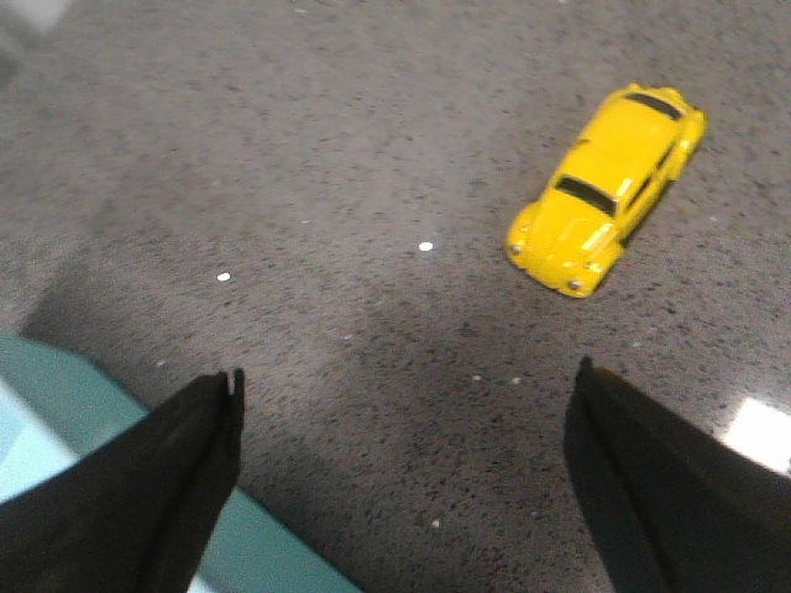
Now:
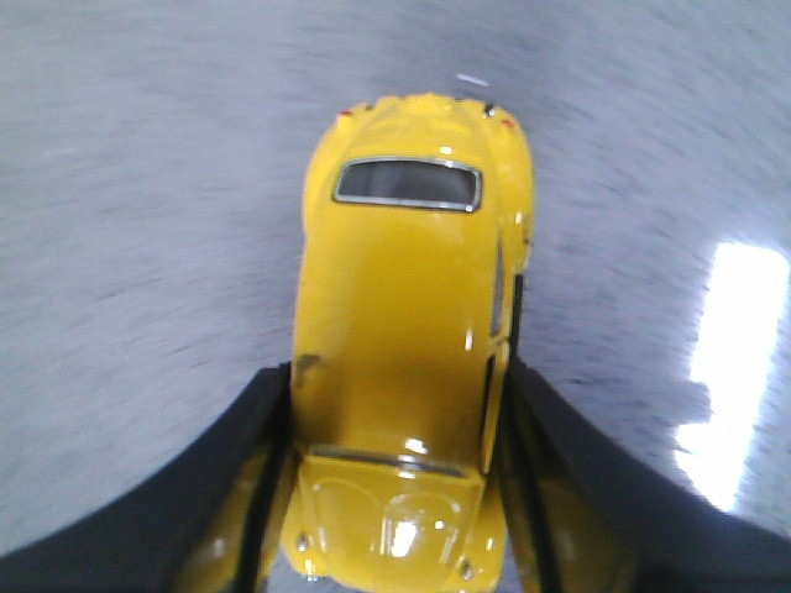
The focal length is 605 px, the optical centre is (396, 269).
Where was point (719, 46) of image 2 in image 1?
[721, 20]
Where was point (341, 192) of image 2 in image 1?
moved
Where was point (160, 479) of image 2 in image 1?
on the gripper
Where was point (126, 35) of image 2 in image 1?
out of view
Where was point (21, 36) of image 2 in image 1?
out of view
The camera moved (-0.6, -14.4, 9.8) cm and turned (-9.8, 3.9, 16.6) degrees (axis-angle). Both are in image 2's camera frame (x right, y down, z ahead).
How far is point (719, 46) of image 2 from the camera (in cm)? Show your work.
Same point in image 1: (721, 20)
Lens distortion: small
Without the rotation = (721, 20) rotated by (9.8, -3.9, -16.6) degrees = (596, -186)
Disparity in y = -186 - 46 = -232 px
Pixels from centre = -186 - 269 = -455 px
Depth = (focal length · move down - pixels from centre · move ahead) / disparity = (605 · (-14.4) - (-455) · 9.8) / (-232) = (-8712 - (-4459)) / (-232) = -4253 / (-232) = 18.3 cm
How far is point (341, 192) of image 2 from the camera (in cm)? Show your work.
Same point in image 1: it moved, so can't triangulate
Depth by eye ≈ 11.0 cm
